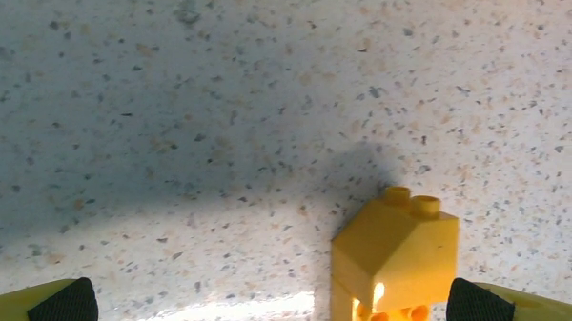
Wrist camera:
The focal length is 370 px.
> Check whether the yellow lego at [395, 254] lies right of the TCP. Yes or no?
yes
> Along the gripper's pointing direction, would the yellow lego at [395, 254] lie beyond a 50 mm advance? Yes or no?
no
